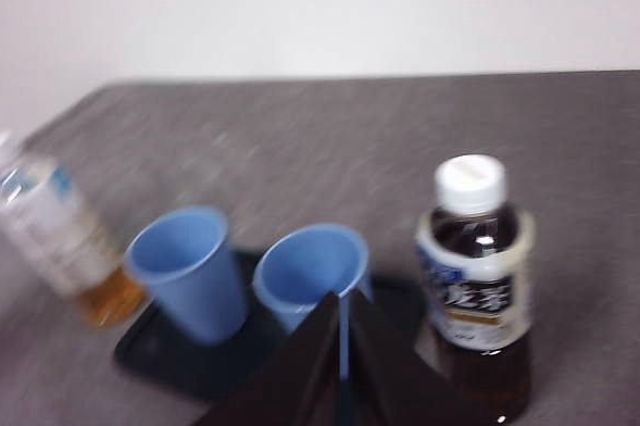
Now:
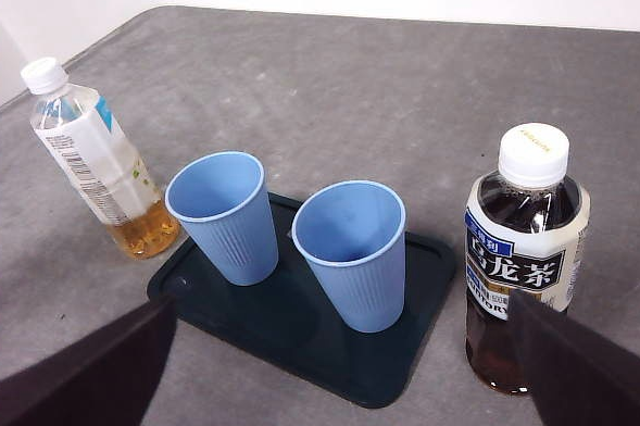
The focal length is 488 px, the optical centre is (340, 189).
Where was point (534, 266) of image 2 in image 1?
[486, 290]
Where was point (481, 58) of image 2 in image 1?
[429, 105]
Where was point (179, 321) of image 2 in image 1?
[146, 389]
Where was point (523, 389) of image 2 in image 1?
[500, 419]
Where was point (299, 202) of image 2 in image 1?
[263, 252]
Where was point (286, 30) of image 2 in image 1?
[242, 93]
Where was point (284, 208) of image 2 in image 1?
[249, 260]
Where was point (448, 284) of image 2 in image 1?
[418, 320]
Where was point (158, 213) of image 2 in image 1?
[120, 279]
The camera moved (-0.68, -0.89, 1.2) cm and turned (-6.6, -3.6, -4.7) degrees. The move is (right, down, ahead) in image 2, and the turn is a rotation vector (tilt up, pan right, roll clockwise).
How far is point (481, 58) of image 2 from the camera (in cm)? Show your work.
Same point in image 1: (429, 105)
Lens distortion: small
Without the rotation = (429, 105) rotated by (6.6, 3.6, 4.7) degrees = (473, 53)
Disparity in x = 473 - 481 = -8 px, too small to triangulate
Depth ≈ 66.3 cm
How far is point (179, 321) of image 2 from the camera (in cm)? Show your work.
Same point in image 1: (146, 389)
Lens distortion: small
Without the rotation = (146, 389) rotated by (6.6, 3.6, 4.7) degrees = (175, 308)
Disparity in y = 308 - 321 = -13 px
Pixels from centre = 308 - 189 = 119 px
Depth = (focal length * move down - pixels from centre * move ahead) / disparity = (488 * (-0.89) - 119 * 1.2) / (-13) = (-434.32 - 142.8) / (-13) = -577.12 / (-13) = 44.4 cm
